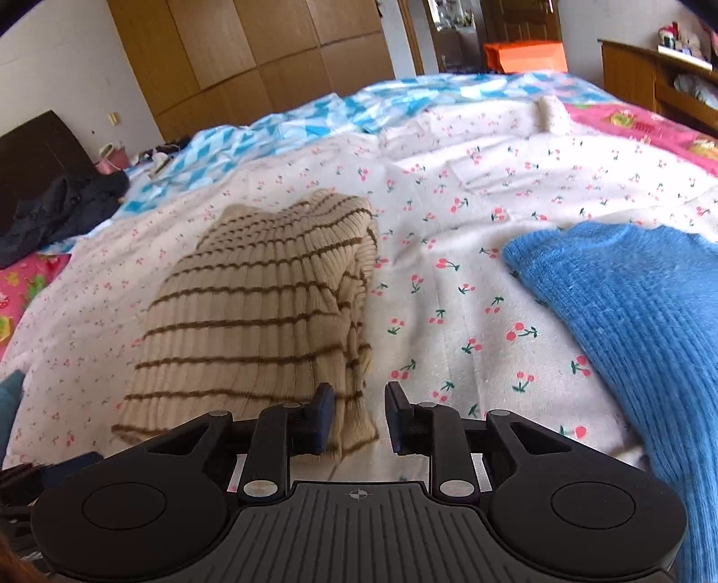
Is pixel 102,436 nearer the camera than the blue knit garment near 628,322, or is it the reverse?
The blue knit garment near 628,322 is nearer the lens.
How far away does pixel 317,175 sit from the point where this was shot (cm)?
I'd say 42.0cm.
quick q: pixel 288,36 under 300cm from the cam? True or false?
true
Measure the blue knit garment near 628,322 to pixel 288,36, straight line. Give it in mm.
Looks like 2315mm.
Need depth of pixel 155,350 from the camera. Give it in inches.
Approximately 8.4in.
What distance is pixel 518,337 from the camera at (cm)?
Maybe 18.0cm.
